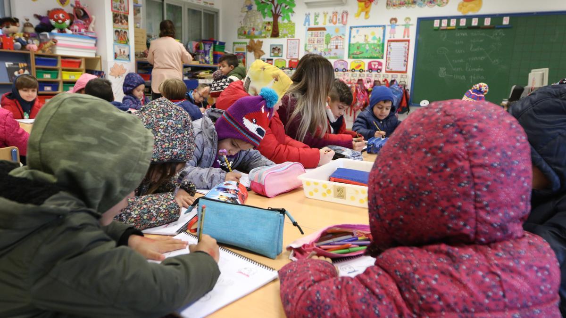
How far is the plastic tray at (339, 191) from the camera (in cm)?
155.9
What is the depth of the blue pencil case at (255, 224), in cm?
106.2
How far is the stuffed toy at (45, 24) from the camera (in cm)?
457.8
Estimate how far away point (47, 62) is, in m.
4.582
